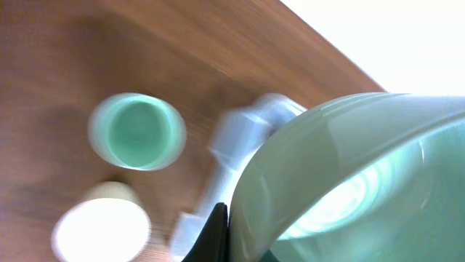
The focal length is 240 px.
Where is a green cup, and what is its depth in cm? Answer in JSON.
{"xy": [136, 123], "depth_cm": 30.7}
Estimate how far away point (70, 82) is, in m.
0.277
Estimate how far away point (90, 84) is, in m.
0.285
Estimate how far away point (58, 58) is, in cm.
26.9
